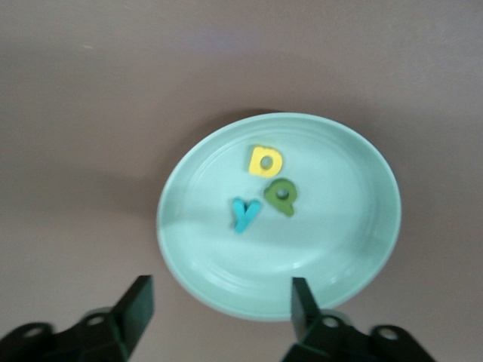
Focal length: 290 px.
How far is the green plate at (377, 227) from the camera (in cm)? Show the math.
Actual size ≈ 19.8 cm
Edge pixels: (160, 247), (396, 184)
Size in the image = √((396 − 160)² + (247 − 184)²) = 244 px
Distance from the camera = focal length × actual size ÷ size in the image = 290 × 19.8 ÷ 244 = 23.5 cm
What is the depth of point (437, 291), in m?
0.306
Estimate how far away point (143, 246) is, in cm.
27.7
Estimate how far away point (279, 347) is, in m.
0.337
